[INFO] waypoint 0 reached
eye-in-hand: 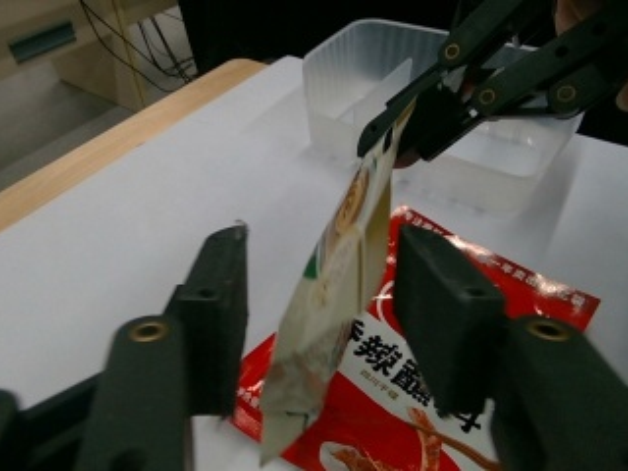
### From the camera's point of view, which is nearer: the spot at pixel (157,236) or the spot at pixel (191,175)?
spot at pixel (157,236)

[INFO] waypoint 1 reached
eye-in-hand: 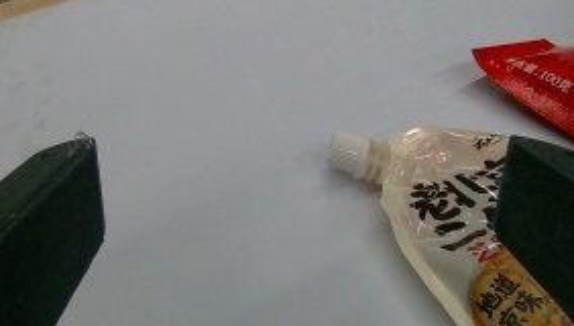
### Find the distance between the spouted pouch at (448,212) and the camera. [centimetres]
19.6

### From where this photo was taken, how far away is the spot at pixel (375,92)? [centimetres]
26.3

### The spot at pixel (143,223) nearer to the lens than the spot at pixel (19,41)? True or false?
True

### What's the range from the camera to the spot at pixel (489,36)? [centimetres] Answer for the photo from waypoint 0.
17.1

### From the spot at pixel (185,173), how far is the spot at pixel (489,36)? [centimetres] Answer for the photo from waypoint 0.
31.9

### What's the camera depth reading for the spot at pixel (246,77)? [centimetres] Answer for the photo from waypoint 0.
60.6

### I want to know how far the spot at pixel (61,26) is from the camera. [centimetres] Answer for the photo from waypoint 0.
125.3

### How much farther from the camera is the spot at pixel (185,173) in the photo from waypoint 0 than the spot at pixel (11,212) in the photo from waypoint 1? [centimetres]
35.8

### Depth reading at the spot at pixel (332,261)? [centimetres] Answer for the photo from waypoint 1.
19.0

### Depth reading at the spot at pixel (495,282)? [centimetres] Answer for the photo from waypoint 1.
16.7

